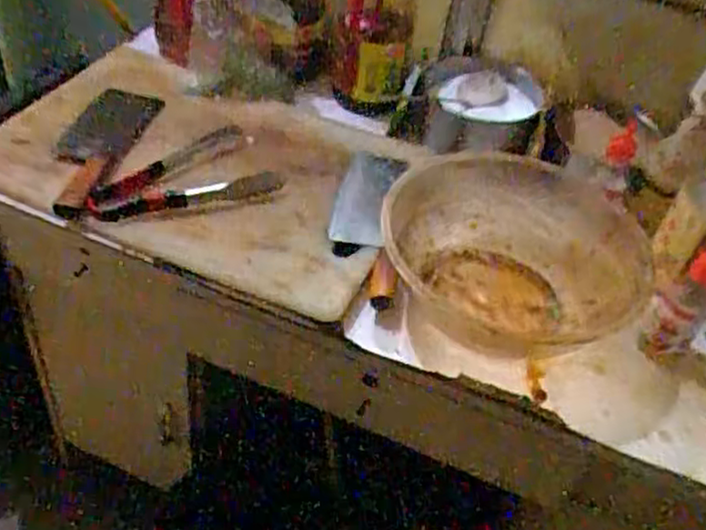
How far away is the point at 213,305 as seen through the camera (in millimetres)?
869

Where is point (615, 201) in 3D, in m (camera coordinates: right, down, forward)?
(0.327, -0.079, 0.912)

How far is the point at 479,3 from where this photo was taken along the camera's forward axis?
39.99 inches

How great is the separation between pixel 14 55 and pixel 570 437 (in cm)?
90.9

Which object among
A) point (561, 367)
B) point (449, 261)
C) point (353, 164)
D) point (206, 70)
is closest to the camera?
point (561, 367)

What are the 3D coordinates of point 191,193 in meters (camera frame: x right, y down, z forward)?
(-0.202, -0.089, 0.900)

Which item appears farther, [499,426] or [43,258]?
[43,258]

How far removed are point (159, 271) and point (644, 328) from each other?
56.1 centimetres

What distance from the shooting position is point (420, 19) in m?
1.10

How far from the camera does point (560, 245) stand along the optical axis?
0.94m

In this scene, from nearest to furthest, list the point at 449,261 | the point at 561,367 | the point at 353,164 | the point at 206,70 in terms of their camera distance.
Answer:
1. the point at 561,367
2. the point at 449,261
3. the point at 353,164
4. the point at 206,70

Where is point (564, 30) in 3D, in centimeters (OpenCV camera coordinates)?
(29.1, -32.3, 100.6)

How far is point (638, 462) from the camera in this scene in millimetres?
773

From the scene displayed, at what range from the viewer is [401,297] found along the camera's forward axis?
796mm

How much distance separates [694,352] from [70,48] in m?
0.92

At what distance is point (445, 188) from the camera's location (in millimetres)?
890

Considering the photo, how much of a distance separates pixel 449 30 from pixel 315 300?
522 mm

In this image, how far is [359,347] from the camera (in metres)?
0.81

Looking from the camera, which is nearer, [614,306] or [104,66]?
[614,306]

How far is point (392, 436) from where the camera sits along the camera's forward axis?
0.91 metres

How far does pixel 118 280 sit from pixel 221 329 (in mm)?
144

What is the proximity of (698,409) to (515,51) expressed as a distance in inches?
21.88

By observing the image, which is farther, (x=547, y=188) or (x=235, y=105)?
(x=235, y=105)
